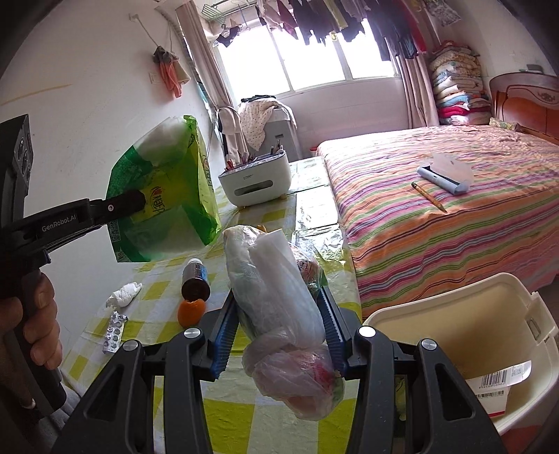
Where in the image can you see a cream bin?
(465, 328)

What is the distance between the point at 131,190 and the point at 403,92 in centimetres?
314.2

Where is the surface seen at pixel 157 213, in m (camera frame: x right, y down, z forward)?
(-0.105, -0.021, 0.164)

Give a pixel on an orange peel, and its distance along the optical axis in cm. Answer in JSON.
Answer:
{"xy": [190, 311], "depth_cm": 25.7}

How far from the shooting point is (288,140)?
2.076 metres

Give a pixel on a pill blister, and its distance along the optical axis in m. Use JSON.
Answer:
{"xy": [114, 332], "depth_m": 0.264}

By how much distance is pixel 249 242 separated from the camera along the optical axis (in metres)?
0.121

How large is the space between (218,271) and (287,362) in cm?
30.8

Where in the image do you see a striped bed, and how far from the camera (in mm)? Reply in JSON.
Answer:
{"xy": [454, 210], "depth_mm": 290}

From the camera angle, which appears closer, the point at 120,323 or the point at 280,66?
the point at 120,323

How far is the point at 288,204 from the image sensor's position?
55.6 centimetres

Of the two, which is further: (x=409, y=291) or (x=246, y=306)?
(x=409, y=291)

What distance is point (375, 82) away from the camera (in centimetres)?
201.9

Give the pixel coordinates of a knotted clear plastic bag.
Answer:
(280, 314)

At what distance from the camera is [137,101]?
30.25 inches

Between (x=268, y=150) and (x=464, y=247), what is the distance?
6.903 feet

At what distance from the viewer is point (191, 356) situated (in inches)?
2.59

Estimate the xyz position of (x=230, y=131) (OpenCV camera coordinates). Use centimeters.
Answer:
(-41.0, -88.2, 160.3)

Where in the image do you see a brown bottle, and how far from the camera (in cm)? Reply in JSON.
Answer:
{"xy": [196, 279], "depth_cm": 28.2}

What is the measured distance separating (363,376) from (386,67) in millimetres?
3251

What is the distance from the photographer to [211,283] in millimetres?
344

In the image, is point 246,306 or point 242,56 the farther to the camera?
point 242,56

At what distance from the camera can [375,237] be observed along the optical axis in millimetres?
337
